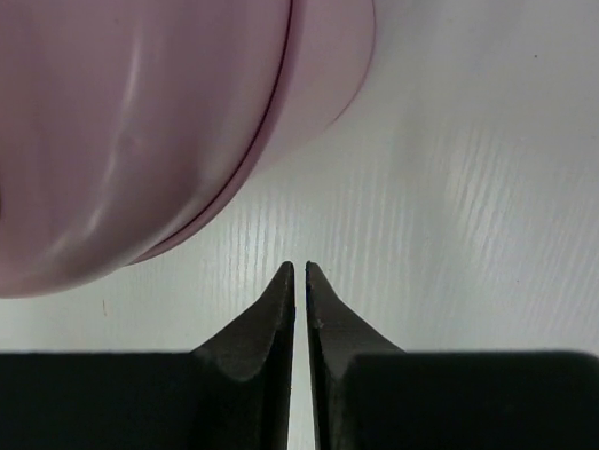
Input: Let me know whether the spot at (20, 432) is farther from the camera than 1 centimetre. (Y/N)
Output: Y.
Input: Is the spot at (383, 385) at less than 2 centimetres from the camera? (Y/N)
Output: N.
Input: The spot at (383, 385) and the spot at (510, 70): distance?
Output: 19 centimetres.
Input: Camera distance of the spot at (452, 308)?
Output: 22 centimetres.
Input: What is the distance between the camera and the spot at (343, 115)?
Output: 21 centimetres.
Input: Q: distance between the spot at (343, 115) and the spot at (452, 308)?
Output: 11 centimetres.
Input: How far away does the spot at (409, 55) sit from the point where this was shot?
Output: 19 centimetres.
